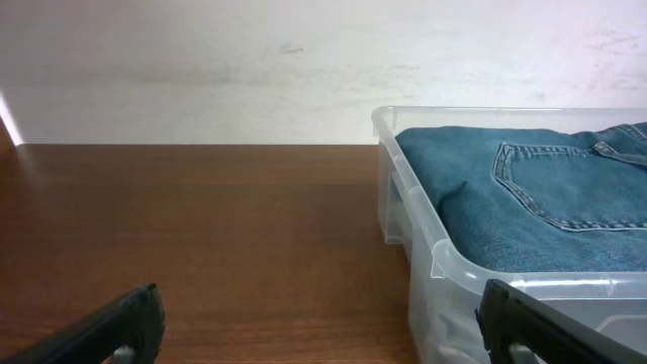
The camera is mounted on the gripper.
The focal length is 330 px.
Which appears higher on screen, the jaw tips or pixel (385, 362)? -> the jaw tips
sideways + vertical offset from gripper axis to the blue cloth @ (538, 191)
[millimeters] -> right 191 mm / down 63 mm
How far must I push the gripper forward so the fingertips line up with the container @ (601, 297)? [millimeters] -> around 42 mm
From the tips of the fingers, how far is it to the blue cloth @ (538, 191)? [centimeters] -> around 27.5 cm
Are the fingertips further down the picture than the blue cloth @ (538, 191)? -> yes
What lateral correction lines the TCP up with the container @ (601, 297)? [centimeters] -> right 13.0 cm
